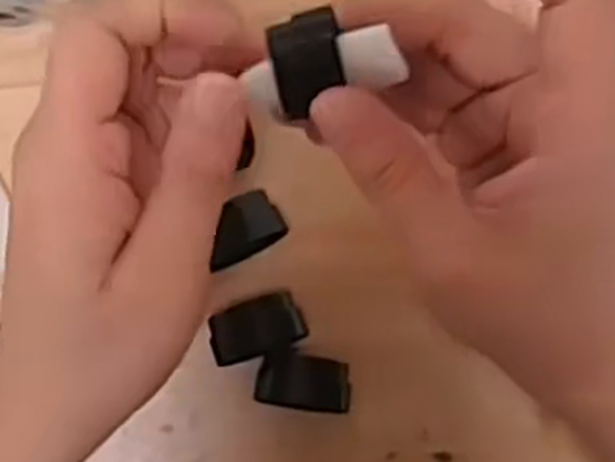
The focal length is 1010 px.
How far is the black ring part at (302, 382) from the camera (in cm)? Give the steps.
Endpoints: (256, 373), (351, 391)
Actual size ≈ 3.5 cm
Size in pixels = √((351 − 256)² + (391 − 373)²) = 97 px
Depth = focal length × actual size ÷ size in pixels = 1010 × 3.5 ÷ 97 = 36.4 cm
